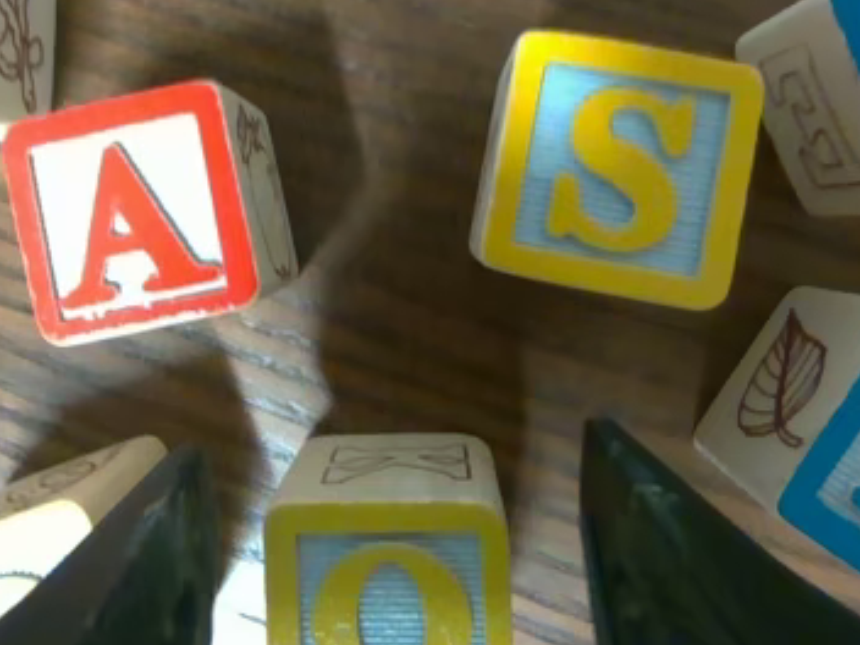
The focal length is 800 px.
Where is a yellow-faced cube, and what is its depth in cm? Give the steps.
Location: (387, 531)
Edges: (267, 543), (506, 543)
Apparent size = 506 - 267 = 239 px
Real size ≈ 2.9 cm
Depth = focal length · real size / apparent size = 800 · 2.9 / 239 = 9.7 cm
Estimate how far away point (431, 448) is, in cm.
11.7
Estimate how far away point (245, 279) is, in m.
0.10
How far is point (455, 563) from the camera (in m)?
0.09
